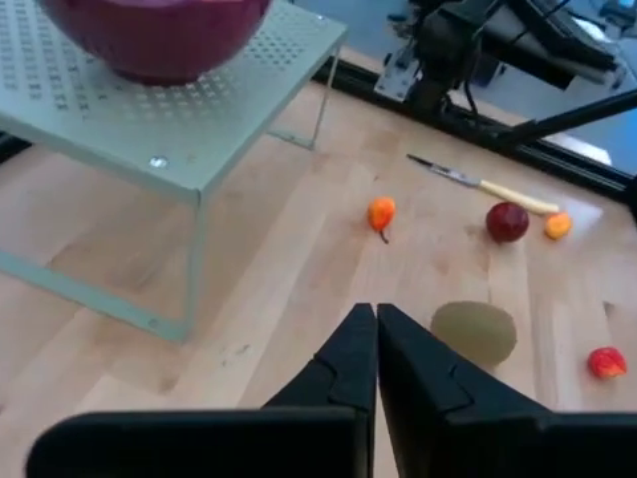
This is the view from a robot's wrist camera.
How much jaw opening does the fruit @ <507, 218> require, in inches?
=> Best guess: 1.8 inches.
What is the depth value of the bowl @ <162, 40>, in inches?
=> Its depth is about 9.0 inches.
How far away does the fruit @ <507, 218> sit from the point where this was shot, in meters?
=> Looks like 0.497 meters.
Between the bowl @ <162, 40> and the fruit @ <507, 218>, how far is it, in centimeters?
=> That's roughly 40.6 centimeters.
